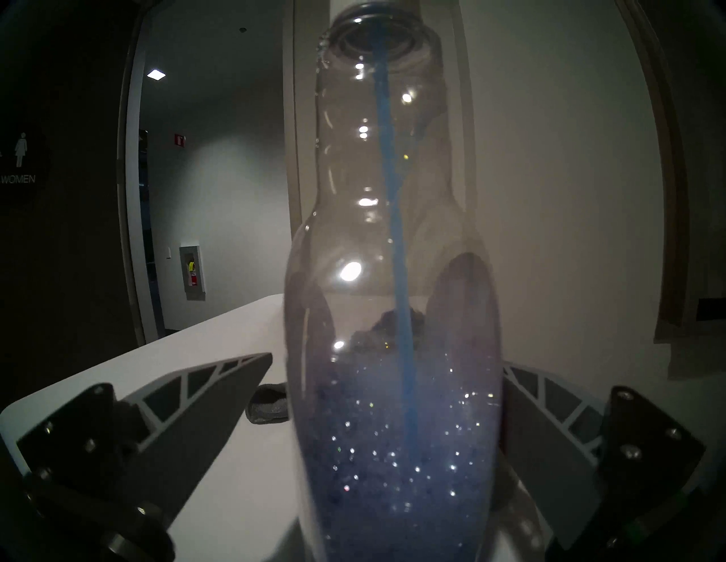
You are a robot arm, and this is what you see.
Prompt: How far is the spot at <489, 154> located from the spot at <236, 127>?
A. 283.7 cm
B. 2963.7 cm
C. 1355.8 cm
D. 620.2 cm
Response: A. 283.7 cm

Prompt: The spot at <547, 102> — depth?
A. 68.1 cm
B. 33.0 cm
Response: B. 33.0 cm

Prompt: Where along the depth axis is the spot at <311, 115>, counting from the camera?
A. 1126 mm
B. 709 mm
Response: B. 709 mm

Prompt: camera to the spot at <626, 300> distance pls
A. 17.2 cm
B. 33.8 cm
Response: B. 33.8 cm

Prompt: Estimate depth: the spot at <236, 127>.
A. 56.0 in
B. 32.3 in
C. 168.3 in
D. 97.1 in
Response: D. 97.1 in

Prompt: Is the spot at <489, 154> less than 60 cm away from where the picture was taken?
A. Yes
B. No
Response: A. Yes

